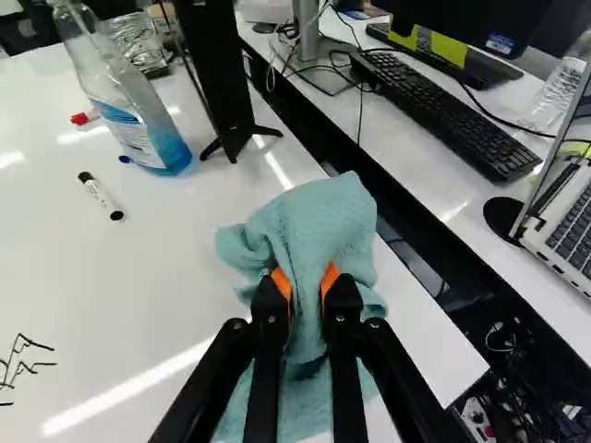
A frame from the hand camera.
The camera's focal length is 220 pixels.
Pick the nearer of pixel x=224, y=425 and pixel x=162, y=287.
Pixel x=224, y=425, it seems.

How far away does pixel x=446, y=110 sit from the point where this was shot?
Maybe 41.9 centimetres.

Locate a white table and estimate the distance from the camera (centimeters).
x=120, y=305, 25.5 centimetres

Which is farther out, pixel x=334, y=85 or the green towel near x=319, y=222?
I think pixel x=334, y=85.

